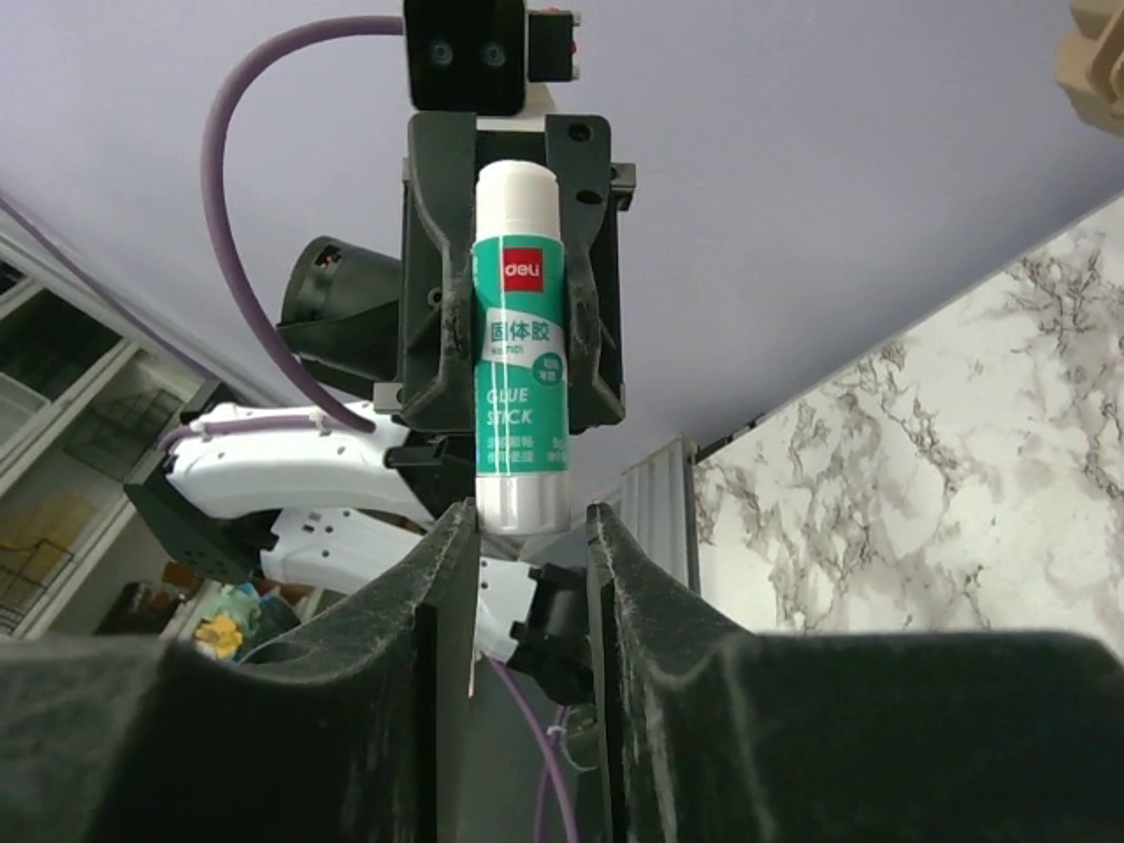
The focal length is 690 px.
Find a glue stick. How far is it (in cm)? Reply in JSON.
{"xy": [517, 253], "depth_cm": 13.5}
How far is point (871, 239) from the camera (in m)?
0.604
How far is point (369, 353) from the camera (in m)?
0.297
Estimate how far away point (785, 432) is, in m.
0.650
